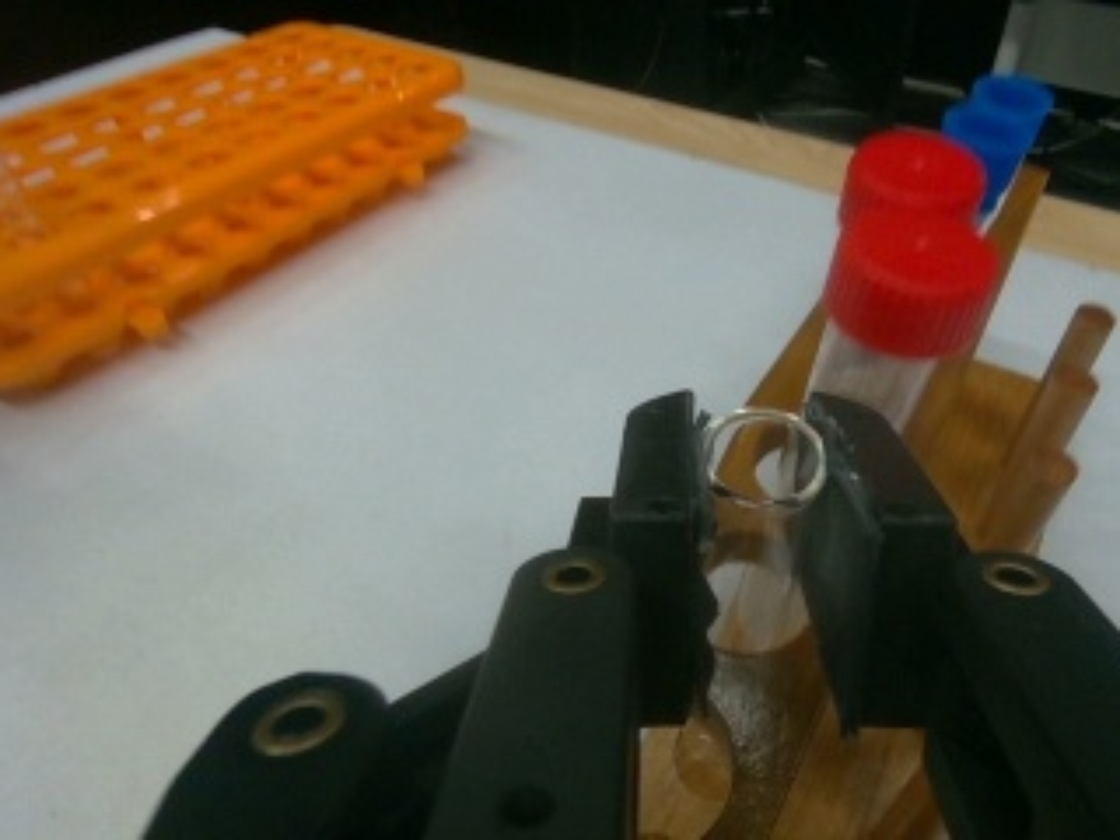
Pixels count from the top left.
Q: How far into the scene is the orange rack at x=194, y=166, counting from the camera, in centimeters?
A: 30.0
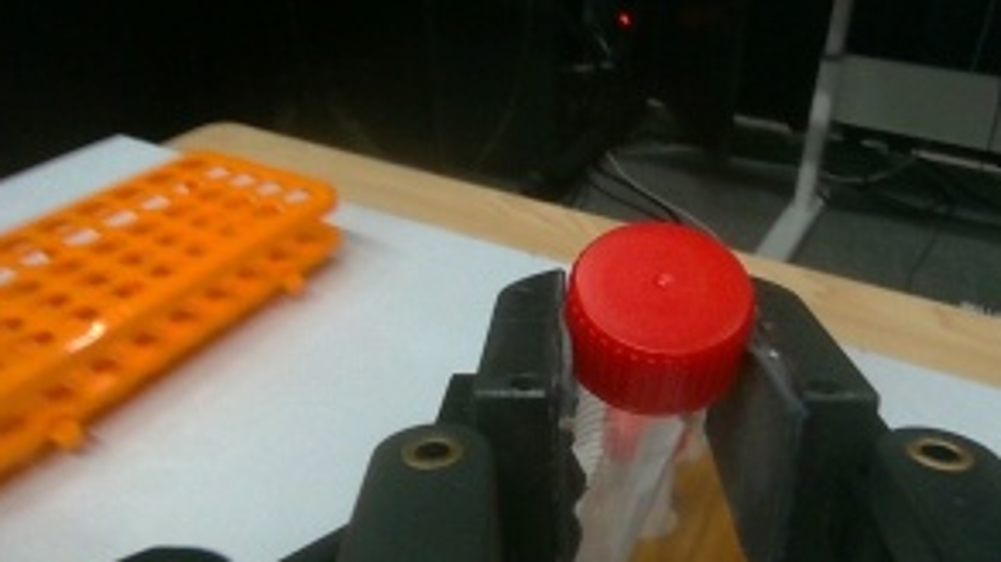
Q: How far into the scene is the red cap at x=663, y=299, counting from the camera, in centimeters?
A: 8.7
